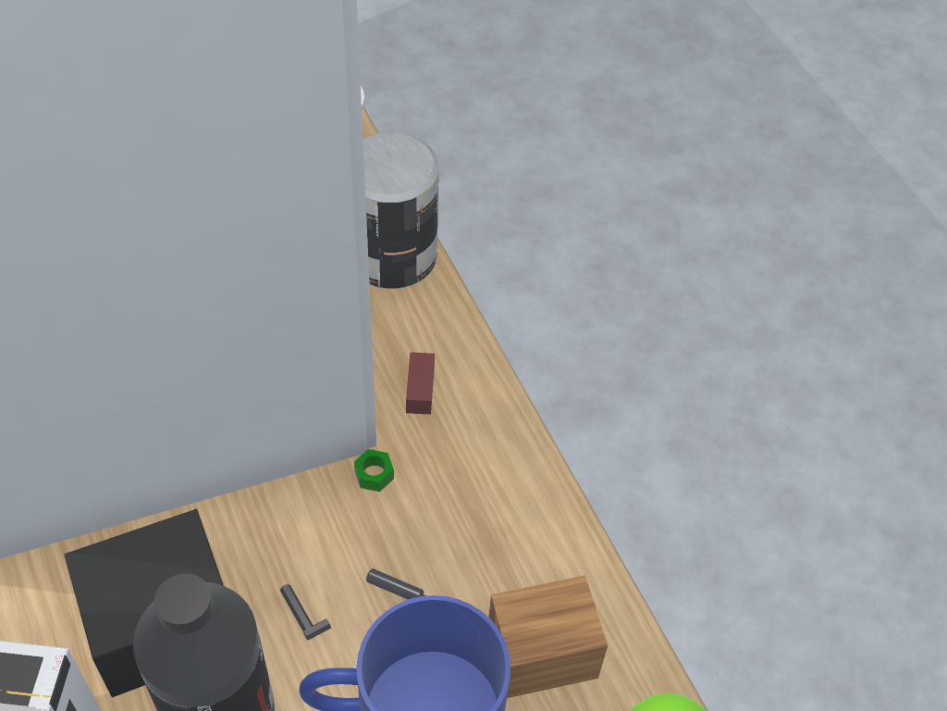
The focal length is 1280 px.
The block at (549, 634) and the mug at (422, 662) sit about 0.09 m from each other.
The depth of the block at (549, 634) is 0.81 m.
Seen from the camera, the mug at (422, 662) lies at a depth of 0.85 m.
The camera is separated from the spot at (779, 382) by 1.74 m.
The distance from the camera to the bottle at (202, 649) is 0.70 m.
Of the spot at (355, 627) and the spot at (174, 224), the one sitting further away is the spot at (355, 627).
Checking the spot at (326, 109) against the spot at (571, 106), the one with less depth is the spot at (326, 109).
